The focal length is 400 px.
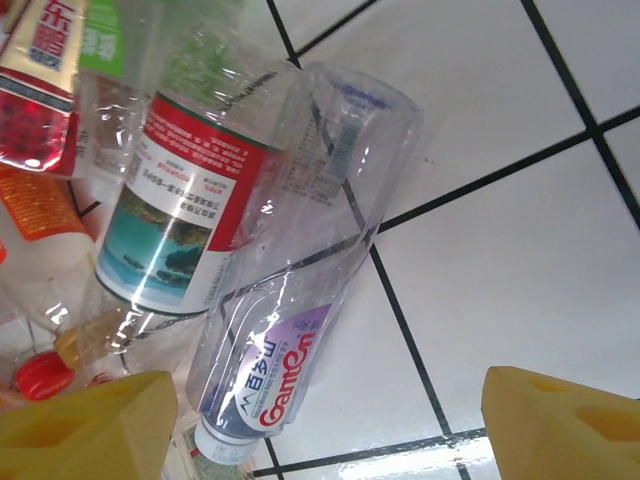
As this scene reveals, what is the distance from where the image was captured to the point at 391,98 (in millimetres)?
175

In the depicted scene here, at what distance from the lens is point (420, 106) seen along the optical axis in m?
0.177

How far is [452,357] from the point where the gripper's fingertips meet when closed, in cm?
10.2

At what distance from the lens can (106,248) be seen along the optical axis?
182mm

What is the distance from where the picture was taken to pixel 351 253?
7.41 inches

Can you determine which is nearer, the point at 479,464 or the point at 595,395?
the point at 595,395

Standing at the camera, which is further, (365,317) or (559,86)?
(365,317)

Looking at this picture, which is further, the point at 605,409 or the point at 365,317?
the point at 365,317

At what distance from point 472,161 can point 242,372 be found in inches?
5.25

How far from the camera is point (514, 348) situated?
0.540ft

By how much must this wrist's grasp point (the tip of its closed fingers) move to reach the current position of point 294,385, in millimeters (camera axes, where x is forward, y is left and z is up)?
(84, 13, -29)

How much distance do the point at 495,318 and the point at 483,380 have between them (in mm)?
28

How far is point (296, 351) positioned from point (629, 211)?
13.9 cm

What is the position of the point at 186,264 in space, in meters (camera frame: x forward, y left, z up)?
(0.178, 0.060, -0.009)

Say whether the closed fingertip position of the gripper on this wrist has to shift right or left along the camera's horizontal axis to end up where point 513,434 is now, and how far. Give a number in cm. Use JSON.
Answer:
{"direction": "right", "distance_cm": 3.7}

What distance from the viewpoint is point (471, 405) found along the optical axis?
0.173 metres

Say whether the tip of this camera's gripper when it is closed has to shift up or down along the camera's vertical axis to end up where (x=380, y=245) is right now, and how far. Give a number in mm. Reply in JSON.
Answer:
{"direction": "up", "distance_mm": 34}

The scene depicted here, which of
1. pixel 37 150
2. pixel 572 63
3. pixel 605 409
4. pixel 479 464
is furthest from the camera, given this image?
pixel 37 150

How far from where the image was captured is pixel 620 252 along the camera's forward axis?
0.482ft

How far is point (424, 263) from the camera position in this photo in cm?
18.0

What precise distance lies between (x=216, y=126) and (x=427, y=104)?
0.304 ft

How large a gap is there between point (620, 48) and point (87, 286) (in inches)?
13.04

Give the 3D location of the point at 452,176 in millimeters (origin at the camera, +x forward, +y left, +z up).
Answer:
(173, -58, 30)

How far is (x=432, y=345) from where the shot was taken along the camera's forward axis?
180 millimetres

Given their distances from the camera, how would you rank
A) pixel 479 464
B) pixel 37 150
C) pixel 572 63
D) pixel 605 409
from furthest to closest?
pixel 37 150 > pixel 479 464 > pixel 572 63 > pixel 605 409

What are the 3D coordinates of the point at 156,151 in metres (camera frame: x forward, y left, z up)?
(0.164, 0.068, 0.039)

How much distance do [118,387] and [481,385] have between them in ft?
0.484
